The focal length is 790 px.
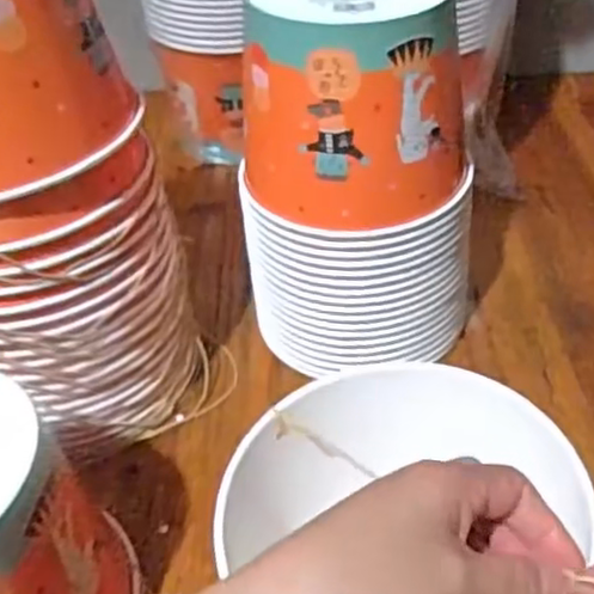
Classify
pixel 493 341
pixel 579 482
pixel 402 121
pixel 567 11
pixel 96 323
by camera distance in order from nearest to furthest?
1. pixel 579 482
2. pixel 402 121
3. pixel 96 323
4. pixel 493 341
5. pixel 567 11

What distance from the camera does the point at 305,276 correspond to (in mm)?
559

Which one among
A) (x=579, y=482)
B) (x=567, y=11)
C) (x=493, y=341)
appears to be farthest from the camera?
(x=567, y=11)

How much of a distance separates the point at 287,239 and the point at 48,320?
0.16 metres

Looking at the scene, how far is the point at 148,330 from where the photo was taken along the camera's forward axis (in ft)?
1.77

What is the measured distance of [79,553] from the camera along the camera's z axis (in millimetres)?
412

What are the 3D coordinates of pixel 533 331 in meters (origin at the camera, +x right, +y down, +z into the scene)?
(0.183, 0.026, 0.600)

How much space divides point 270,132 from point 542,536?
11.14 inches

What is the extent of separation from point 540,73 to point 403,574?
2.602 ft

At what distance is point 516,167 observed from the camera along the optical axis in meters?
0.77

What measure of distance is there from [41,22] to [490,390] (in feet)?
0.97

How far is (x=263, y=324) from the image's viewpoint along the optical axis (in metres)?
0.61

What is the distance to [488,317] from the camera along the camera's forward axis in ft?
2.02

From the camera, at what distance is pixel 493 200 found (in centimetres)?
72.9

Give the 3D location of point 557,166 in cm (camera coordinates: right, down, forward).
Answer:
(26.4, -13.2, 76.8)

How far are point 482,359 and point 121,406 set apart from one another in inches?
10.13

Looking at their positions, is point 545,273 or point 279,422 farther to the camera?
point 545,273

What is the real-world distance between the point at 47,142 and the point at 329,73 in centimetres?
15.7

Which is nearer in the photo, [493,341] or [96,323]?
[96,323]

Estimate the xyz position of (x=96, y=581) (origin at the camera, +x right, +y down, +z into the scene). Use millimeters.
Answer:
(-99, 141, 426)

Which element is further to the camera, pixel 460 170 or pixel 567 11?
pixel 567 11

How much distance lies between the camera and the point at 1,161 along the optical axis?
42.0 cm

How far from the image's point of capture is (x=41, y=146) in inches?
16.76
